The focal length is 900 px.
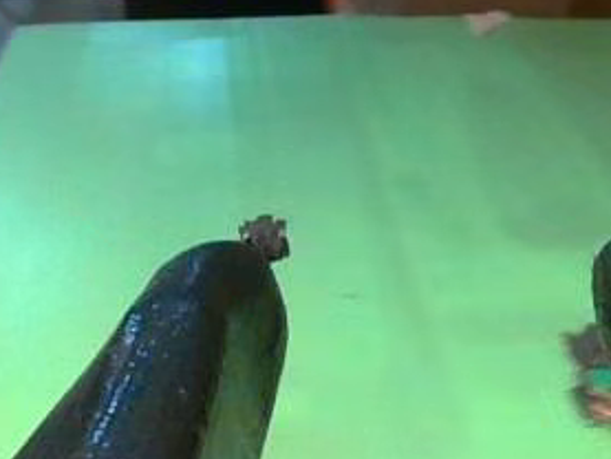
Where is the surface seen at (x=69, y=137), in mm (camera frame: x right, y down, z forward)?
(-137, -53, 533)

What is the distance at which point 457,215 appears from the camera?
46.4 centimetres

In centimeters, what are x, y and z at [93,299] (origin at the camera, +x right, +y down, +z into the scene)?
(-9.3, 3.1, 40.9)

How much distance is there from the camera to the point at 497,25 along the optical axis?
2.273ft

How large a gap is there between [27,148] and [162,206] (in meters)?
0.105

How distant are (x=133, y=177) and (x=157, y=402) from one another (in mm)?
434

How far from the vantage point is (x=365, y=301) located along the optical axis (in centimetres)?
40.5

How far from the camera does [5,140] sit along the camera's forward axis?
0.530 m

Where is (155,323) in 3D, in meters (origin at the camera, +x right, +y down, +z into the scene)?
(-0.013, 0.008, 0.080)

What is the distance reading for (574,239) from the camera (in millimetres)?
447

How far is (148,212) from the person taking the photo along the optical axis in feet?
1.525

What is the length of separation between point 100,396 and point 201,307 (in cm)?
1.3

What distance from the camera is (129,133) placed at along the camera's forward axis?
536mm

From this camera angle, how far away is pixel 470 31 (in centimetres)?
67.8

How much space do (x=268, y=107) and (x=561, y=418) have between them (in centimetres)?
29.4

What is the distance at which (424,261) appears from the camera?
43.0cm

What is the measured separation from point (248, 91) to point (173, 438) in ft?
1.735

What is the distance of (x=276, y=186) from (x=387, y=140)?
8.3 cm
